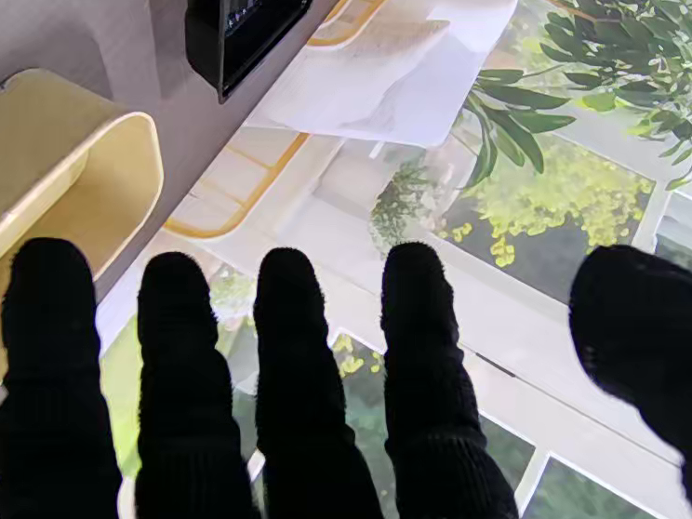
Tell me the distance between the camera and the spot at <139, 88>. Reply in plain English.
Its depth is about 13.6 inches.

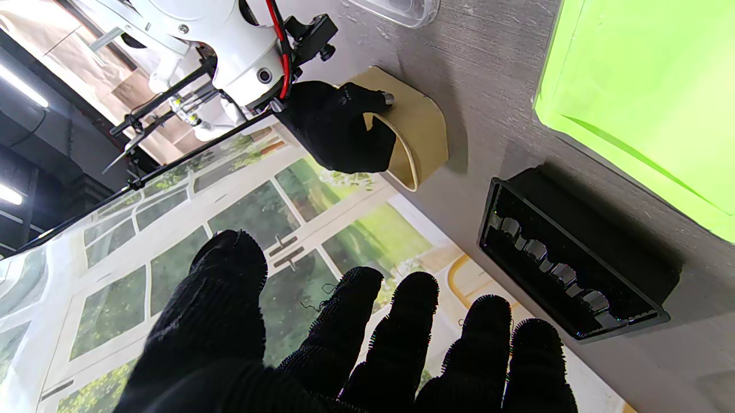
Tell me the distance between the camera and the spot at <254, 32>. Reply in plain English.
Its depth is about 10.1 inches.

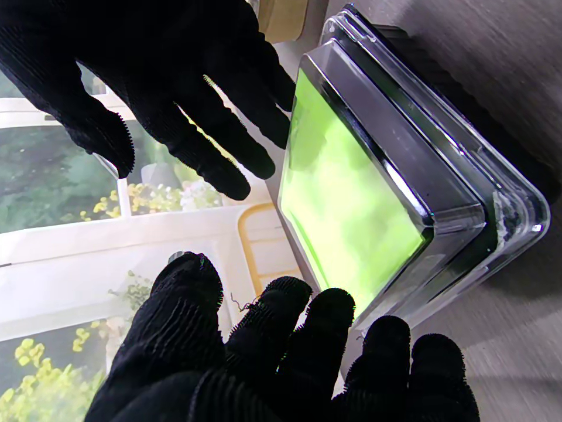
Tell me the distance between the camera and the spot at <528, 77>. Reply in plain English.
Its depth is about 5.2 inches.

